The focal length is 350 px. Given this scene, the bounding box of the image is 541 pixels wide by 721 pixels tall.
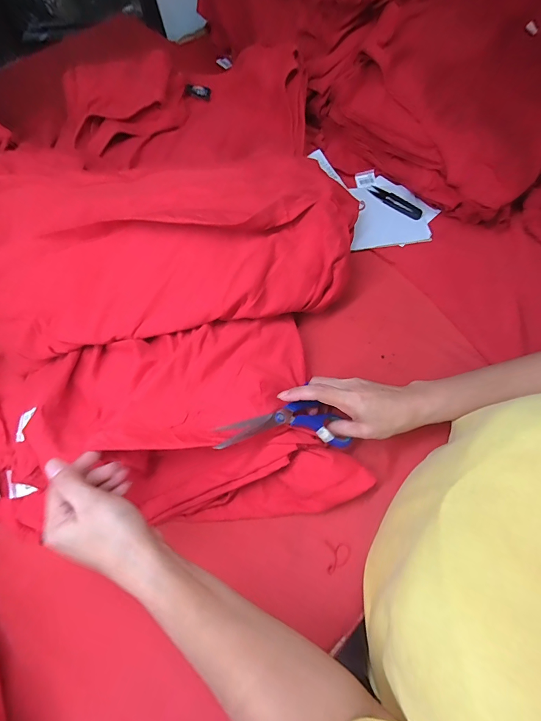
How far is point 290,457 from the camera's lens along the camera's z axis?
38.2 centimetres

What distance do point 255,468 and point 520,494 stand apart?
0.244 meters

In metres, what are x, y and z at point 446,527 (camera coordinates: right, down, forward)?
(0.126, 0.118, 0.243)

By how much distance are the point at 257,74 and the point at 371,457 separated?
62.2cm

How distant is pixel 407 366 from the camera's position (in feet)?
1.512

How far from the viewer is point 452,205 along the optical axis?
0.519 meters

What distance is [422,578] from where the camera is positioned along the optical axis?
0.761ft

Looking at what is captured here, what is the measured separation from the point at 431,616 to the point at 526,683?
58 millimetres

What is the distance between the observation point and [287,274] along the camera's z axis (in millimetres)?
436

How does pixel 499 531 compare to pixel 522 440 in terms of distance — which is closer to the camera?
pixel 499 531

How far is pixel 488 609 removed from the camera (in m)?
0.186

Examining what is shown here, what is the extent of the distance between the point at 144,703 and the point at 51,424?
0.967 feet

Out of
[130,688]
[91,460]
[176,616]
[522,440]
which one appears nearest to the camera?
[522,440]

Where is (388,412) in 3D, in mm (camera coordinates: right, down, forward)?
(126, 53, 361)

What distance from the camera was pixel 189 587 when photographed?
28.4 centimetres

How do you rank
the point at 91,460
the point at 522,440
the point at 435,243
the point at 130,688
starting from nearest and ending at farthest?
the point at 522,440, the point at 91,460, the point at 130,688, the point at 435,243

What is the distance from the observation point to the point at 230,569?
1.273 ft

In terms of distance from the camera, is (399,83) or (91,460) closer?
(91,460)

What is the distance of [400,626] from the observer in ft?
0.746

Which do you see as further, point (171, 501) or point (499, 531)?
point (171, 501)

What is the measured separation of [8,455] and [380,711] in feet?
1.461

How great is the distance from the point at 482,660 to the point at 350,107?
68.5 cm

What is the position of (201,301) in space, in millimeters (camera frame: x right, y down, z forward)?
(-84, -75, 432)
